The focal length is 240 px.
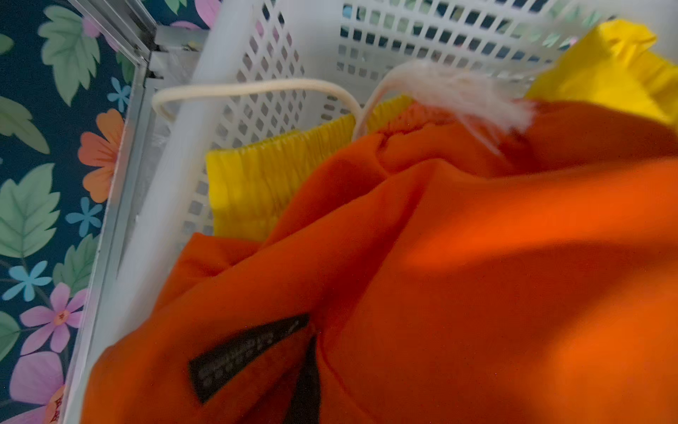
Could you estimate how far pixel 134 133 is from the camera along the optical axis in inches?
11.13

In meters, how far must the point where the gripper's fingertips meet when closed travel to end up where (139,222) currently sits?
0.10

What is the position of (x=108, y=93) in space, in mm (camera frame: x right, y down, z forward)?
(-245, -128, 267)

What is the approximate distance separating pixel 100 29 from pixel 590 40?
1.331 feet

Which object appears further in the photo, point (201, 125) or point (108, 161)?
point (108, 161)

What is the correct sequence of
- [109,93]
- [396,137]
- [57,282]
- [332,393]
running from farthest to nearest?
[109,93] > [57,282] > [396,137] > [332,393]

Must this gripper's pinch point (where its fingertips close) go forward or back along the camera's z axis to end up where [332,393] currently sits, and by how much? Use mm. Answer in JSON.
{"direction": "back", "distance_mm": 26}

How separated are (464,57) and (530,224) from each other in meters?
0.17

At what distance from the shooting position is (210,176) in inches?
4.45

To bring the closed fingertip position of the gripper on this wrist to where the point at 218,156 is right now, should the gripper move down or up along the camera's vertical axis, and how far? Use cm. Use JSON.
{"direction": "up", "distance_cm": 7.7}

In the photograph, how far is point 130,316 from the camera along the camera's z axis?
0.11m

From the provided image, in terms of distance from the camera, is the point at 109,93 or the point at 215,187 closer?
the point at 215,187

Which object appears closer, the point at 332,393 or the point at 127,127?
the point at 332,393

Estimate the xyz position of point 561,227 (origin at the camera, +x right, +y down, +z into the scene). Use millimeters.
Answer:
(59, 3, 58)

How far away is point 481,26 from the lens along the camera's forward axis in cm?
15.7

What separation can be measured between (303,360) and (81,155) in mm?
314

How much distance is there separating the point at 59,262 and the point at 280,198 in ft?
0.90

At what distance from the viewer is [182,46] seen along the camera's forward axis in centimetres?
27.4

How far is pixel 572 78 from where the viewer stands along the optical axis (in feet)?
0.41

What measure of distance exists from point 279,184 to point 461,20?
0.16 metres

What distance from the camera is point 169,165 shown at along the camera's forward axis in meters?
0.12

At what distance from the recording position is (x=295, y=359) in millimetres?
86

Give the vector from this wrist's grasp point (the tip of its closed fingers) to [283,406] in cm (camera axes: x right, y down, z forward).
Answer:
(-1.4, 1.1, -1.2)

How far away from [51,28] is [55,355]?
0.29 metres

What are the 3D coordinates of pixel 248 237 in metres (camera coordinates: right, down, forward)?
(-0.039, 0.011, 0.121)

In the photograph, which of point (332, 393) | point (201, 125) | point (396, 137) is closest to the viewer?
point (332, 393)

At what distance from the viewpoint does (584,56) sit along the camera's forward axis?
0.12 meters
